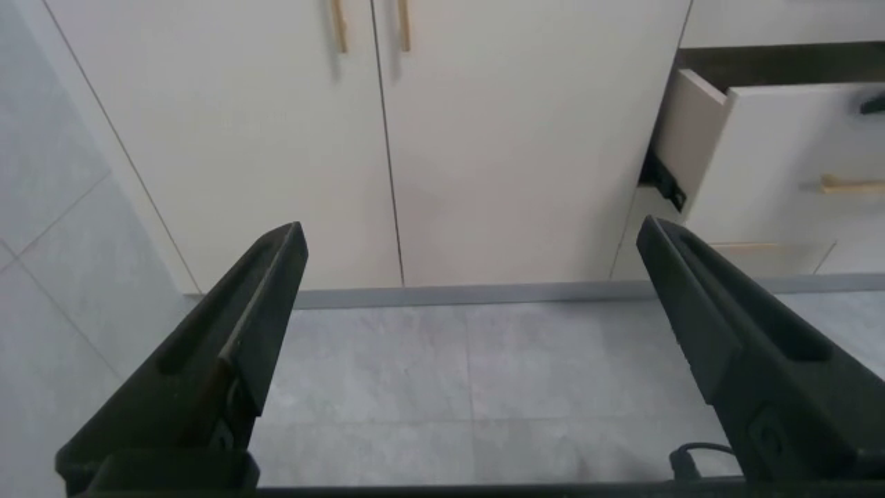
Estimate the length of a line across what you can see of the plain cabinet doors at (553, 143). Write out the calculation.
True size ~ 40.2 cm
Edge pixels: (389, 143), (647, 143)
Size in pixels = 647 - 389 = 258 px
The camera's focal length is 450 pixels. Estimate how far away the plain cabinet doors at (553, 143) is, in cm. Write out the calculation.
Distance = focal length * true size / size in pixels = 450 * 40.2 / 258 = 70.1 cm
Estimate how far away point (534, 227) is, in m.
0.811
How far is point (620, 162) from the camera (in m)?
0.726
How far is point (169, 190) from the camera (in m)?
0.723
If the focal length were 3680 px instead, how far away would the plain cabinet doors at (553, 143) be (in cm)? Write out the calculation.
Distance = focal length * true size / size in pixels = 3680 * 40.2 / 258 = 573.4 cm
